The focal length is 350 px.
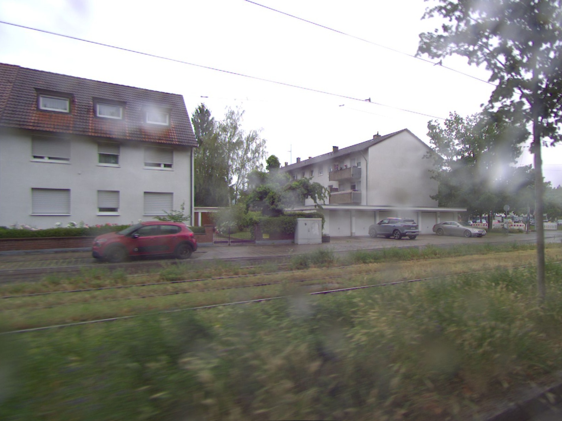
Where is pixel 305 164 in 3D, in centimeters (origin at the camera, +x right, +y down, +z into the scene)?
(366, -641, 5053)

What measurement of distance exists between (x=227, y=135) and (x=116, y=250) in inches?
1176

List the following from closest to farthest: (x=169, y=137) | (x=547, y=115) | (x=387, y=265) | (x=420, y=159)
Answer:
(x=547, y=115) < (x=387, y=265) < (x=169, y=137) < (x=420, y=159)

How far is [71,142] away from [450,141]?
37.9m

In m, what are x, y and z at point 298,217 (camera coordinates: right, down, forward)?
(1.09, 0.41, 21.11)

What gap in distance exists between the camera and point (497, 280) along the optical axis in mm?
6316

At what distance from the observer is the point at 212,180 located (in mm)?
41407

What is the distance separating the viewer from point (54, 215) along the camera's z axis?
67.0 feet

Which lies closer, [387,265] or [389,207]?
[387,265]

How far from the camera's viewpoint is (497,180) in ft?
113

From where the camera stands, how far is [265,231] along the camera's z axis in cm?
2069

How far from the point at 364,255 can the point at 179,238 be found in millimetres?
7628

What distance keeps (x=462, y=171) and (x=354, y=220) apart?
16266 millimetres

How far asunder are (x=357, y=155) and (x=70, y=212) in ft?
95.1

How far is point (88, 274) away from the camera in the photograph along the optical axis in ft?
30.3

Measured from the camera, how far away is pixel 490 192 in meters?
32.3

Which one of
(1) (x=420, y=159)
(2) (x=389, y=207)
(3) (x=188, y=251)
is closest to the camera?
(3) (x=188, y=251)

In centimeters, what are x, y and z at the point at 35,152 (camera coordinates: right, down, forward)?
(-1354, -311, 2022)

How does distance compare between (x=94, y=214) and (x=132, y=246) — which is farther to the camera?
(x=94, y=214)

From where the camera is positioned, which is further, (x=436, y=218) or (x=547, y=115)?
(x=436, y=218)

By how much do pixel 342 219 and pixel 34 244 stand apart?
21.0 meters

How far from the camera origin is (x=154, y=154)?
23.0 meters

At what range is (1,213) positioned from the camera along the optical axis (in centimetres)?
1938
